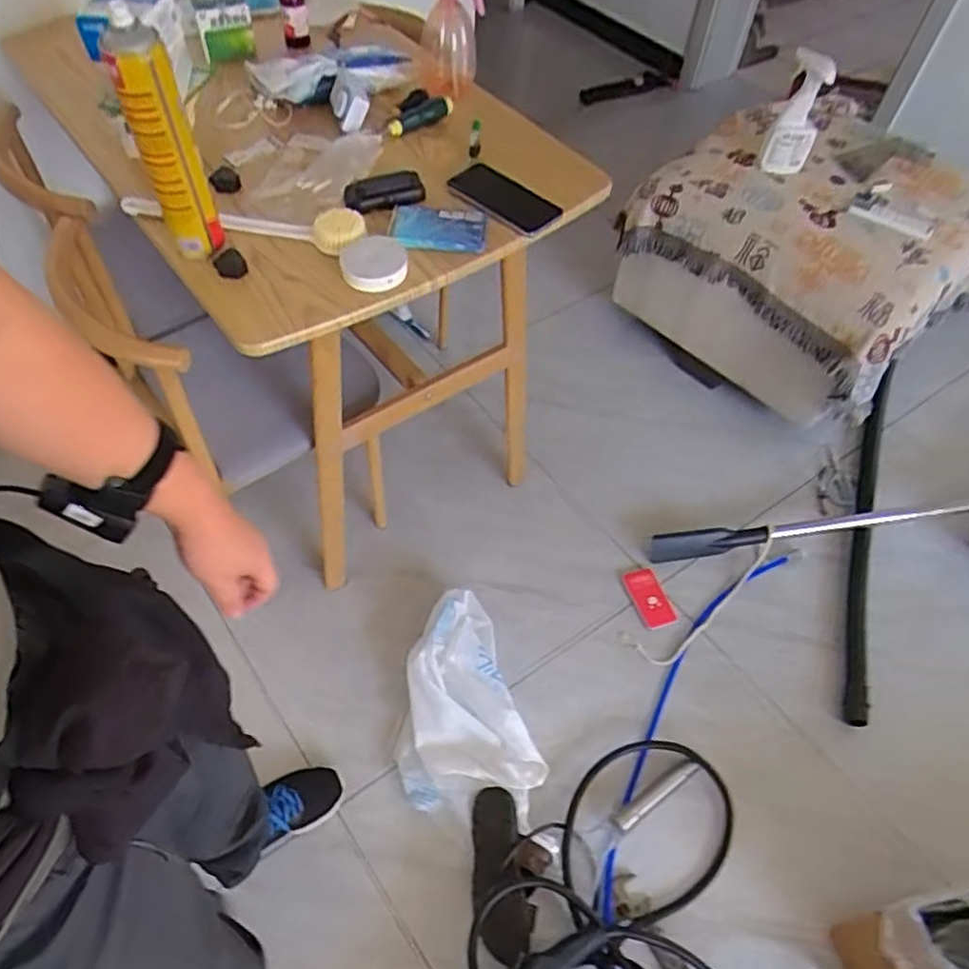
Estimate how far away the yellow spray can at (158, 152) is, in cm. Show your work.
Edges: (127, 24), (202, 258)
Actual span ≈ 28.2 cm
Span in the image = √((202 − 127)² + (258 − 24)²) = 246 px
Focal length ≈ 680 px
Depth = focal length × actual span ÷ span in the image = 680 × 28.2 ÷ 246 = 78.0 cm
